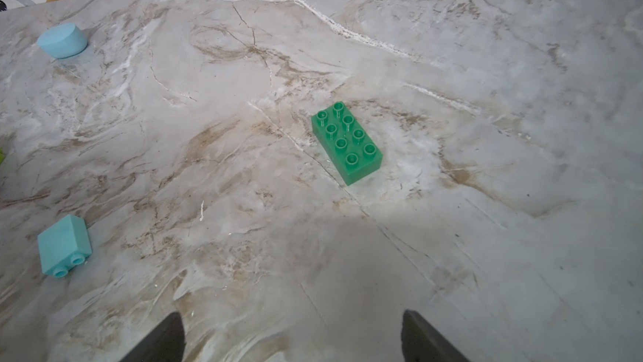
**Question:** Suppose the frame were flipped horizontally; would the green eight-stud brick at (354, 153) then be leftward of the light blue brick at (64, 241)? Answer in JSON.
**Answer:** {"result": "yes"}

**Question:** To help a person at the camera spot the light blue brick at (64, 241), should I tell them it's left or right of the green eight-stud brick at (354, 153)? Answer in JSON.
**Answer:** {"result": "left"}

